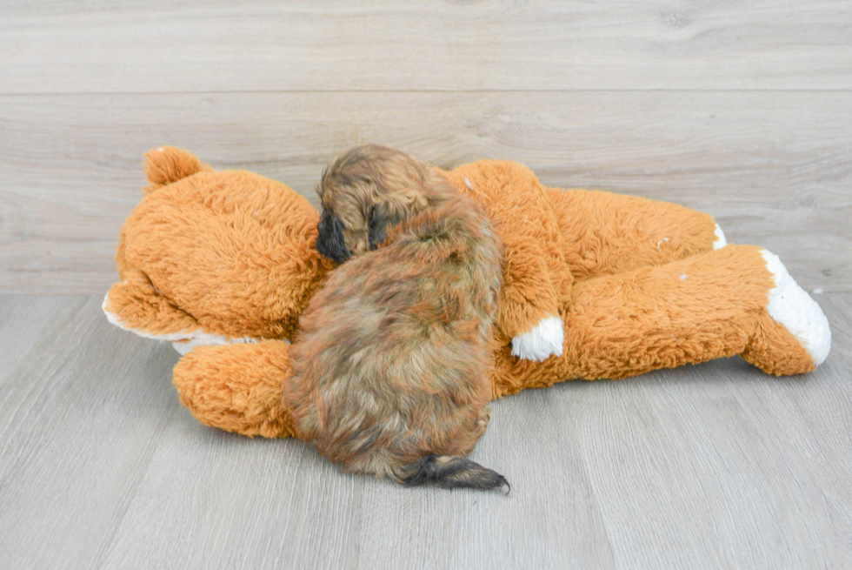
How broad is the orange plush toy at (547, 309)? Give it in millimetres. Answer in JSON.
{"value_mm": 182}
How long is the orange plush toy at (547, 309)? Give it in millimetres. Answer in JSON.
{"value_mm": 560}
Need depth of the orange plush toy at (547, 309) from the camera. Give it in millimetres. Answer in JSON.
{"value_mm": 623}
